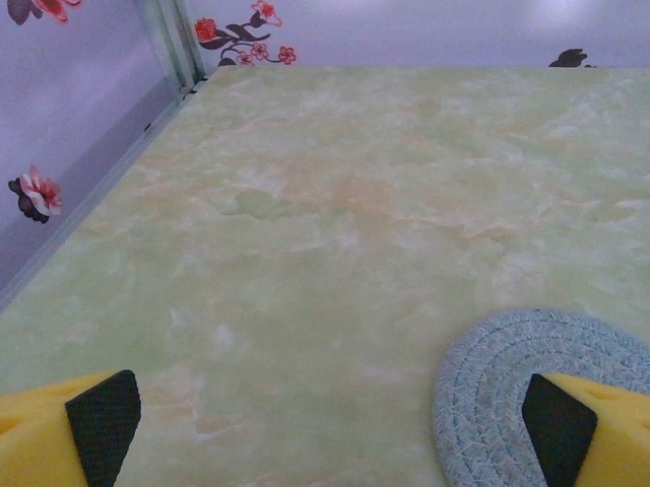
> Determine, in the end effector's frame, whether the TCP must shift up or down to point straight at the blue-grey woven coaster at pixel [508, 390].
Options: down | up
down
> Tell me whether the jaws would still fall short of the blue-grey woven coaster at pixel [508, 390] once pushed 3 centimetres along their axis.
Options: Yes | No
Yes
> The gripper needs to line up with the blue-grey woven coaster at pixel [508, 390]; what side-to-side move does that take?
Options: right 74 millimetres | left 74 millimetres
right 74 millimetres
